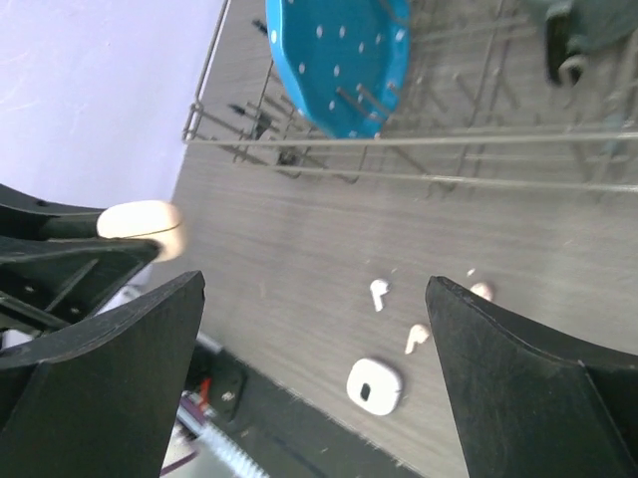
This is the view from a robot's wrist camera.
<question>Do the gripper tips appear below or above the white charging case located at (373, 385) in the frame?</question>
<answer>Above.</answer>
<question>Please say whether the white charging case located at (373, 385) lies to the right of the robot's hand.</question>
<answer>Yep</answer>
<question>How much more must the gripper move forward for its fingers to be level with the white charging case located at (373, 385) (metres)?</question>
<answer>Roughly 0.048m.</answer>
